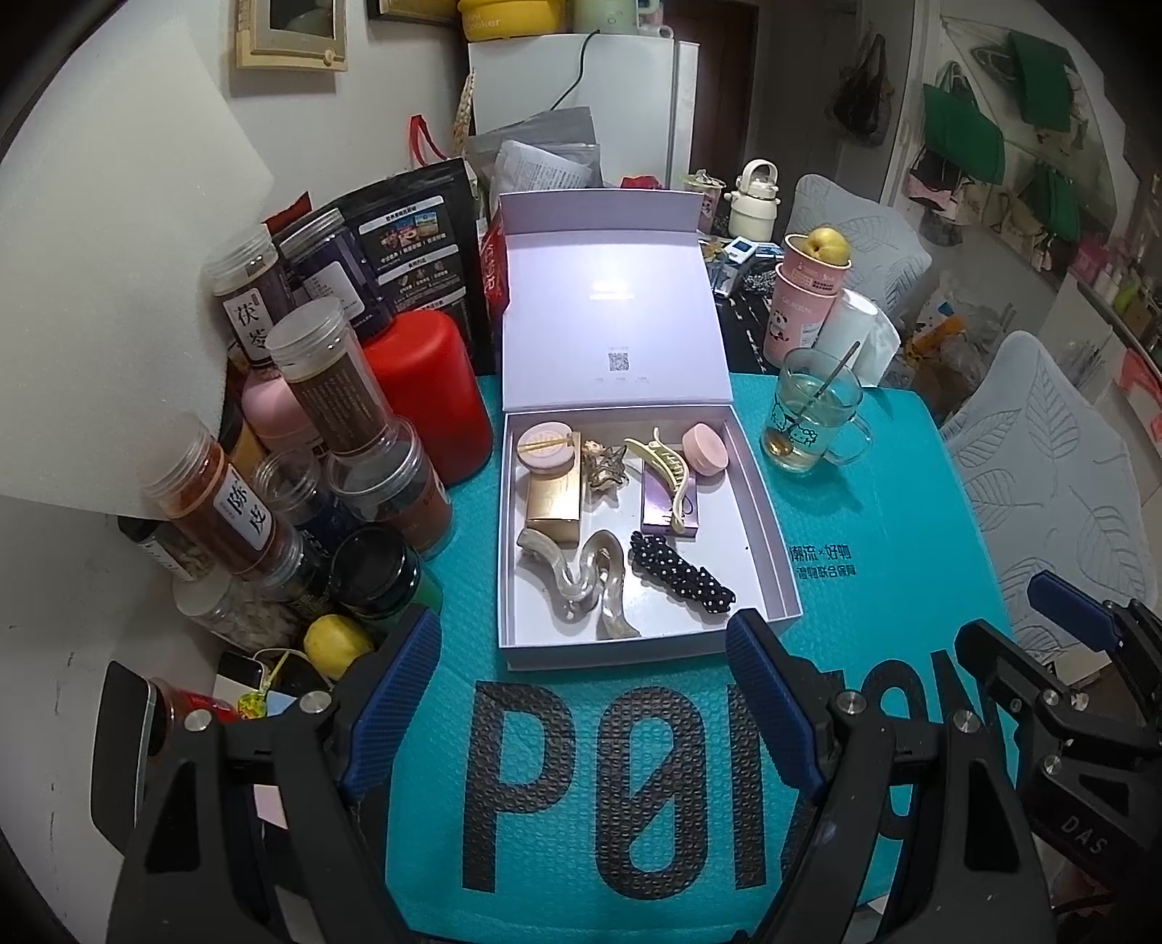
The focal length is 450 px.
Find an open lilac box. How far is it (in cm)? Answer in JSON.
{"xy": [741, 515], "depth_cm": 40.0}
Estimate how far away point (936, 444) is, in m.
0.450
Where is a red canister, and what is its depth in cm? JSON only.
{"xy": [429, 391], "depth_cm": 33.9}
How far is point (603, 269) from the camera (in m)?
0.431
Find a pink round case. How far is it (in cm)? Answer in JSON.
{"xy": [705, 449], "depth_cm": 40.0}
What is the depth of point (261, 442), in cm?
30.4
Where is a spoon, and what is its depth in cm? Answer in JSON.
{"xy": [827, 386], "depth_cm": 39.4}
